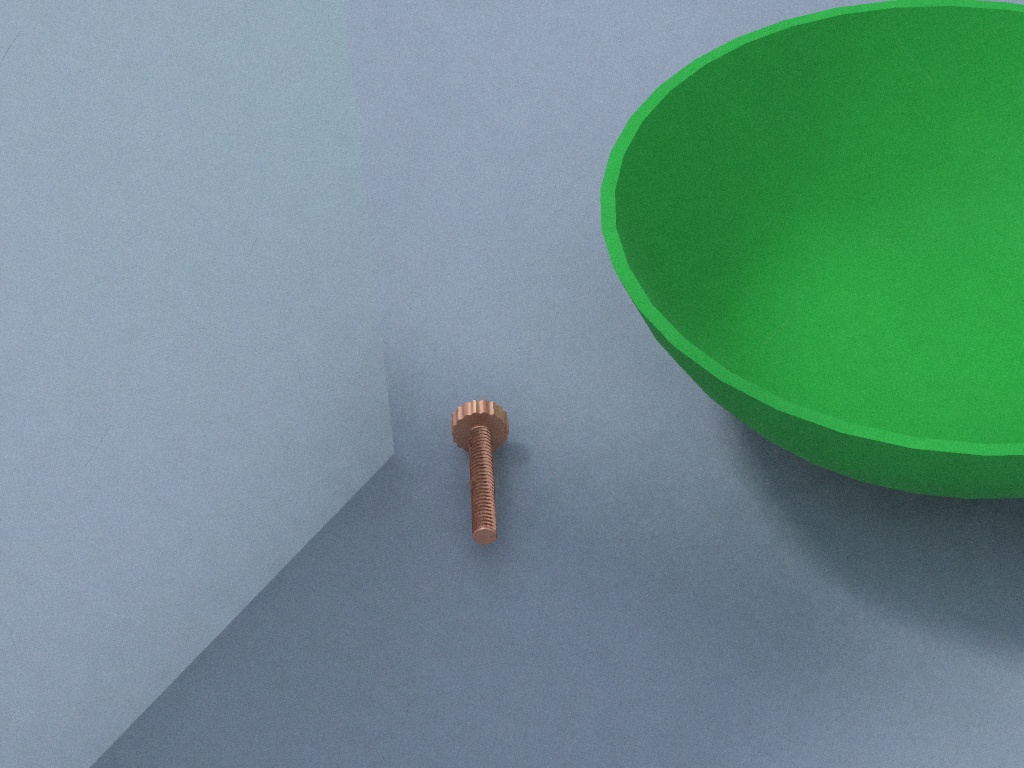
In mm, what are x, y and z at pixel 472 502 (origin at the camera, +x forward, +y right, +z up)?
(444, -8, -24)

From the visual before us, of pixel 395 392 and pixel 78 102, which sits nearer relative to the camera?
pixel 78 102

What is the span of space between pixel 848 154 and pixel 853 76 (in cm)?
1.8

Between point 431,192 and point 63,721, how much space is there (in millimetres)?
182

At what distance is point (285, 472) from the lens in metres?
0.43

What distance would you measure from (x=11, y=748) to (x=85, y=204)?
100mm

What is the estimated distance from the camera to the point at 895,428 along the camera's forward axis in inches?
18.03

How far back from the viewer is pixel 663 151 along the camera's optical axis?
1.567 ft

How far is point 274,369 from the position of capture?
413 mm

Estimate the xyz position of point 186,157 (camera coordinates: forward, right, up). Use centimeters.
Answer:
(36.7, -5.4, 3.7)

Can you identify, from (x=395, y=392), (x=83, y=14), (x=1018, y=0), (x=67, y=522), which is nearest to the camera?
(x=83, y=14)

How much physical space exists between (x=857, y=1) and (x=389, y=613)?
239mm

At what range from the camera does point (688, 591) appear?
0.43 m

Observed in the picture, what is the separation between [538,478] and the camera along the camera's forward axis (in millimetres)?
457

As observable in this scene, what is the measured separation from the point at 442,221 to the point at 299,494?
10.7cm

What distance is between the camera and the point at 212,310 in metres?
0.39

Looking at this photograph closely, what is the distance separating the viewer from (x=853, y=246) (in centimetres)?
50.0

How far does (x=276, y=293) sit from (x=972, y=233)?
177 millimetres

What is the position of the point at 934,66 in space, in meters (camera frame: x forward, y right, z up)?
(0.503, 0.096, 0.072)

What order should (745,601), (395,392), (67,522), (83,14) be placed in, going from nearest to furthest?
(83,14)
(67,522)
(745,601)
(395,392)

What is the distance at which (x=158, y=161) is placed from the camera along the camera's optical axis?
36.1cm

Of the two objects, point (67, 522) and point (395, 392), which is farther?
point (395, 392)
